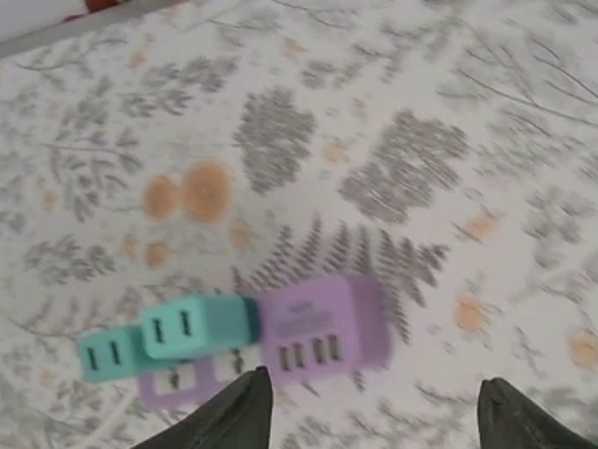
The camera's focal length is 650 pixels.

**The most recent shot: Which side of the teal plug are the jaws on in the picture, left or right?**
Right.

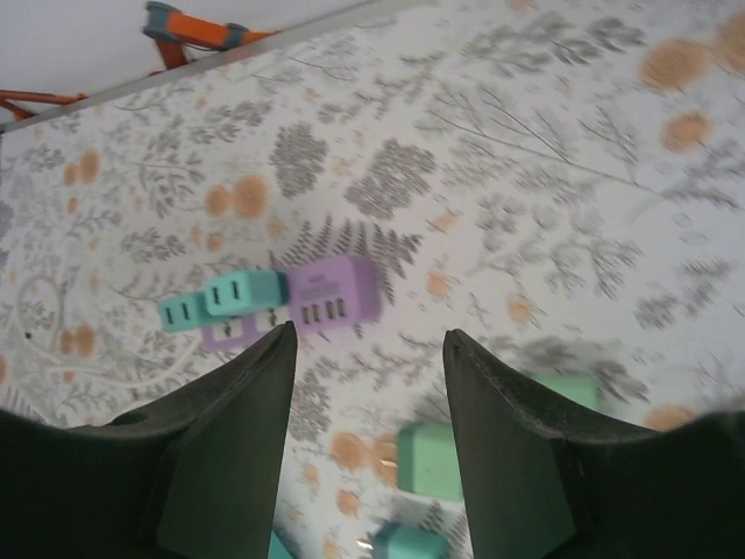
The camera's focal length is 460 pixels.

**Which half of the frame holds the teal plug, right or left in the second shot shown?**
Left.

